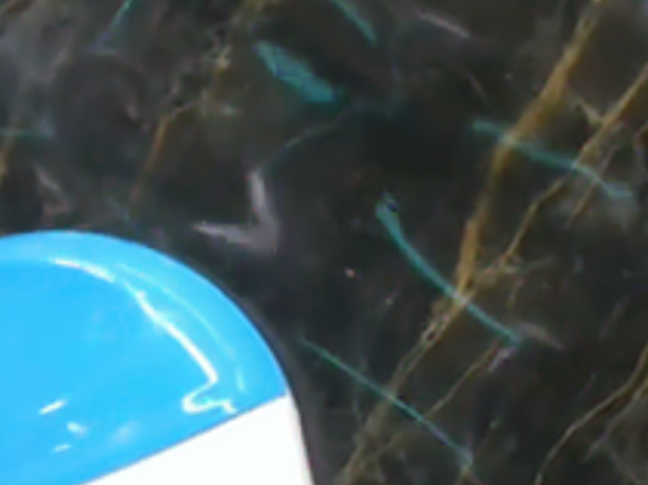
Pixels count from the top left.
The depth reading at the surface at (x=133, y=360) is 26.1cm.
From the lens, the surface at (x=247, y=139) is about 28.5cm away.
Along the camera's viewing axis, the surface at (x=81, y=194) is 28.9cm out.
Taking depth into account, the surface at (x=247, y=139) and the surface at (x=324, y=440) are 6.2cm apart.
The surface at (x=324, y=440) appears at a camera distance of 27.7cm.
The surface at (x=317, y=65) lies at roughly 28.3cm from the camera.
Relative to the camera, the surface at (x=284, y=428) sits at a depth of 26.1cm.
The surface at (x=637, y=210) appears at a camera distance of 27.1cm.
